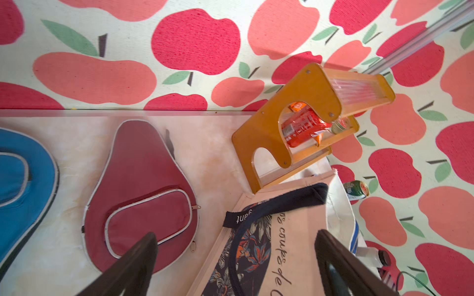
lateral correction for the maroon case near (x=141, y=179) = left
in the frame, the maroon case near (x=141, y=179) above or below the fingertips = above
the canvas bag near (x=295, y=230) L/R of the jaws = right
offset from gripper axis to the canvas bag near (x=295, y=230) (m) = 0.095 right and 0.140 down
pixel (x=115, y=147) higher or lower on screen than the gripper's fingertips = higher
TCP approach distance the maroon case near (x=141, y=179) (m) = 0.204
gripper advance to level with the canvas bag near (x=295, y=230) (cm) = 11.2
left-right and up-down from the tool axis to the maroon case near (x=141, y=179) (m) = 0.185 left and 0.117 down
